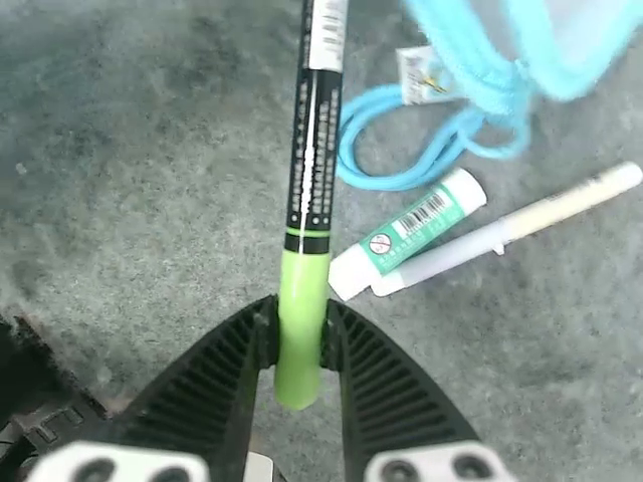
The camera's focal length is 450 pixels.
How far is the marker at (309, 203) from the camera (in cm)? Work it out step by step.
Real size ~ 1.1 cm
Endpoints: (288, 202), (330, 205)
Apparent size = sqrt((330 - 288)**2 + (205 - 202)**2) = 42 px
Depth = focal length * real size / apparent size = 450 * 1.1 / 42 = 11.8 cm
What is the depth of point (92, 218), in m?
0.21
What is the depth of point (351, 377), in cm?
10.2
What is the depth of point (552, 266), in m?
0.23
